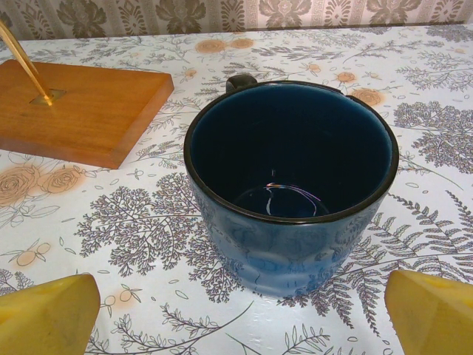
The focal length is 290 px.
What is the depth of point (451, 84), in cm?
28.8
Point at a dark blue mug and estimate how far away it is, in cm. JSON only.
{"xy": [288, 222], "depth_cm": 9.6}
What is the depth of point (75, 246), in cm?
19.1
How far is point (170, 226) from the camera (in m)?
0.20
